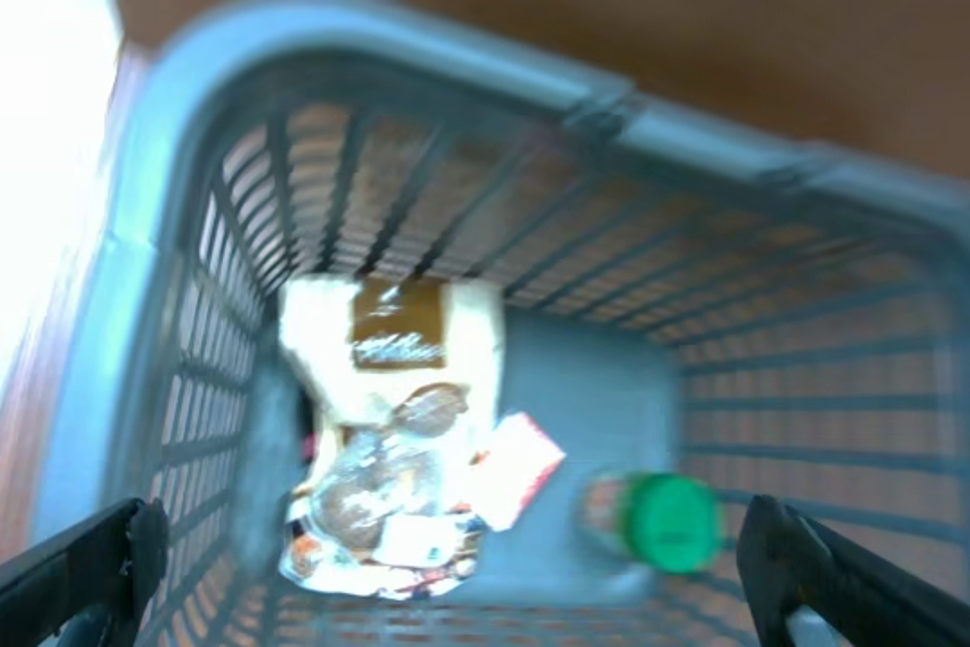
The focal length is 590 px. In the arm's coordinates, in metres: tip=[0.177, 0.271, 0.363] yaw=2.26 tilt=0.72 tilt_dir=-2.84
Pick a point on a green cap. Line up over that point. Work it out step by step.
Green cap: pixel (670, 529)
Spot straight below the gripper: (297, 461)
Error right in the picture ≈ 0.249 m
Error up in the picture ≈ -0.043 m
Picture right, in the arm's axes = (cos(yaw), sin(yaw)) = (cos(2.26), sin(2.26)) = (-0.636, 0.772)
Picture up, in the arm's axes = (-sin(yaw), cos(yaw)) = (-0.772, -0.636)
Move = error right × picture right + error up × picture up = 0.249 × (-0.636, 0.772) + (-0.043) × (-0.772, -0.636) = (-0.125, 0.220) m
Target = tip + move = (0.177, 0.271) + (-0.125, 0.220) = (0.052, 0.491) m
Length of the move = √((-0.125)² + 0.220²) = 0.253 m
Already lined up (within 0.02 m)? 0.253 ≥ 0.02, so no
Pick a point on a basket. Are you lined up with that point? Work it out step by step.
Basket: pixel (758, 281)
Spot straight below the gripper: (297, 461)
Error right in the picture ≈ 0.264 m
Error up in the picture ≈ 0.116 m
Picture right, in the arm's axes = (cos(yaw), sin(yaw)) = (cos(2.26), sin(2.26)) = (-0.636, 0.772)
Picture up, in the arm's axes = (-sin(yaw), cos(yaw)) = (-0.772, -0.636)
Move = error right × picture right + error up × picture up = 0.264 × (-0.636, 0.772) + 0.116 × (-0.772, -0.636) = (-0.257, 0.130) m
Target = tip + move = (0.177, 0.271) + (-0.257, 0.130) = (-0.080, 0.401) m
Length of the move = √((-0.257)² + 0.130²) = 0.288 m
Lined up (within 0.02 m)? 0.288 ≥ 0.02, so no
